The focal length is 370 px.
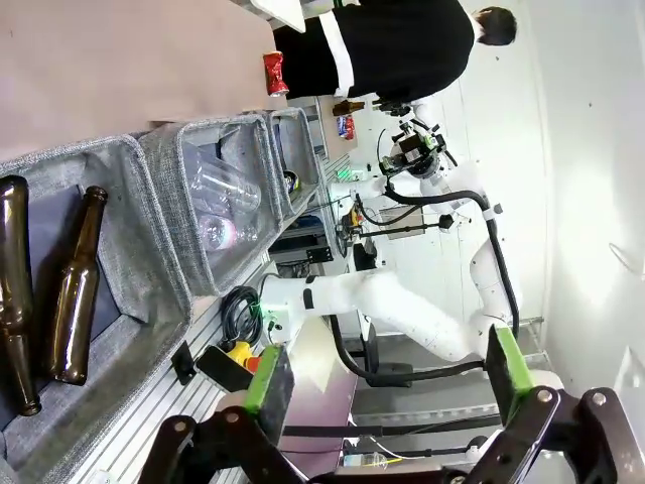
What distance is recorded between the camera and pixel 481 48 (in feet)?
9.18

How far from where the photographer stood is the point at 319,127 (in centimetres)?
187.2

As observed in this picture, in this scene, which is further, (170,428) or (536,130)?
(536,130)

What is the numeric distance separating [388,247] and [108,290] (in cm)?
341.6

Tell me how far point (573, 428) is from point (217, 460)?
10.2 centimetres

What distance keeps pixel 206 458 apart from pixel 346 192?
2081 mm

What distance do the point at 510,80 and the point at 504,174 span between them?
35.95 inches

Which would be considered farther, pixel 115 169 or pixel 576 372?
pixel 576 372

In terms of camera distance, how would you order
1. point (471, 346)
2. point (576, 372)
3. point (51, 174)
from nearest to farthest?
point (51, 174) → point (471, 346) → point (576, 372)

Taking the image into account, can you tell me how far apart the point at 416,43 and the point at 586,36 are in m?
2.12

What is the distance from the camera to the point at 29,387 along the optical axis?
0.21 meters

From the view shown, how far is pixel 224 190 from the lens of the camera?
0.64 m

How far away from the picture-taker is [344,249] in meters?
2.25

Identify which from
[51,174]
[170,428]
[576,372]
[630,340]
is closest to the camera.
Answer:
[170,428]

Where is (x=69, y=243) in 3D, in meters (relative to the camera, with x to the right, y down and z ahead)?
(-0.259, -0.004, 0.311)

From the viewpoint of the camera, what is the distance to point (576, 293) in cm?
279.8

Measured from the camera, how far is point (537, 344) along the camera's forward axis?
11.584 feet

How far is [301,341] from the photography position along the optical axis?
1.21m

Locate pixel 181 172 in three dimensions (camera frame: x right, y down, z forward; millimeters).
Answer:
(-156, -83, 380)

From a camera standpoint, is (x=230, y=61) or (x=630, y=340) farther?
(x=630, y=340)

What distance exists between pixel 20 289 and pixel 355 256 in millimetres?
2155

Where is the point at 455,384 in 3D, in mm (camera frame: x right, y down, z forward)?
(1272, 1314, 3181)

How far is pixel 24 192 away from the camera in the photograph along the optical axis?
0.21 metres
